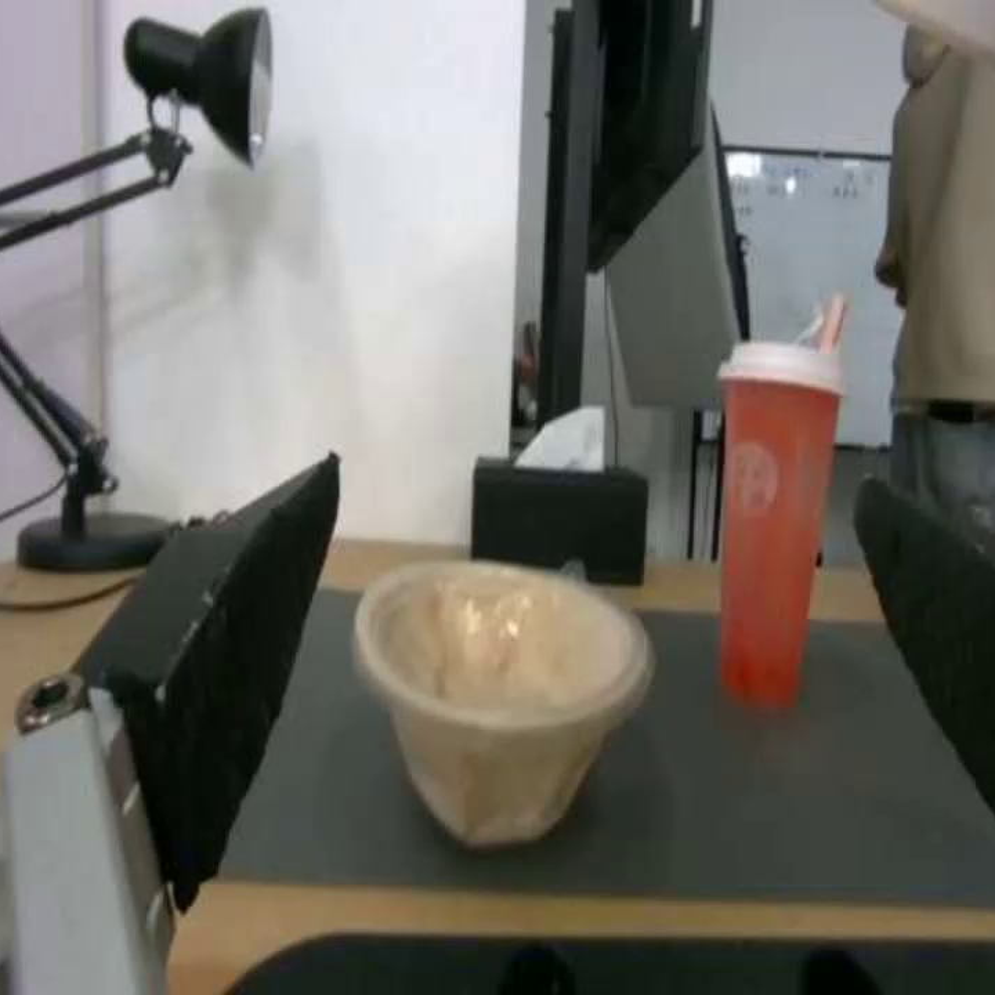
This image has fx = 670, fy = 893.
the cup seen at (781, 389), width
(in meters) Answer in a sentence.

A gripper closing on the cup seen at (781, 389) needs an opening of about 0.065 meters.

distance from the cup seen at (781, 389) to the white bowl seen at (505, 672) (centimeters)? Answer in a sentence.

The distance separating the cup seen at (781, 389) and the white bowl seen at (505, 672) is roughly 22.7 centimeters.

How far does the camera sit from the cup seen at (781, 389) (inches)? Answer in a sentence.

The distance between the lens and the cup seen at (781, 389) is 17.2 inches.

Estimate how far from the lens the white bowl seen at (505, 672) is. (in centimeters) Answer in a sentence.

The camera is separated from the white bowl seen at (505, 672) by 41.8 centimeters.

